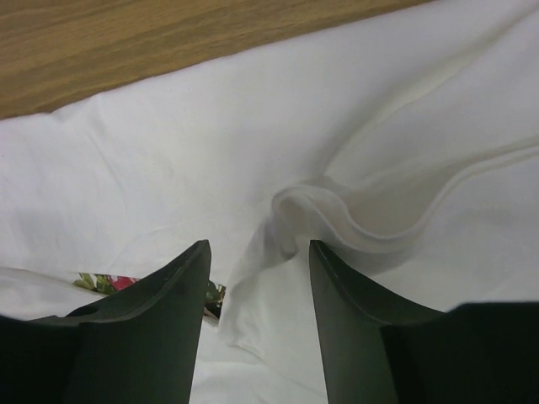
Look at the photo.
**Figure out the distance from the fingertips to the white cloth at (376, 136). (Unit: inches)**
2.8 inches

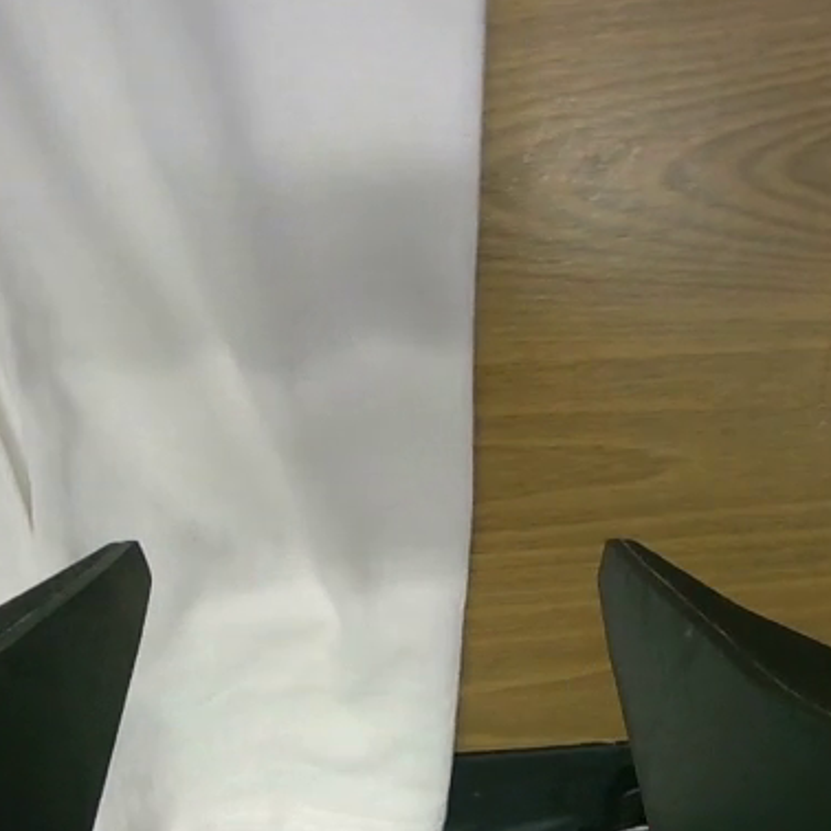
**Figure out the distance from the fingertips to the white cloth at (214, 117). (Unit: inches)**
3.6 inches

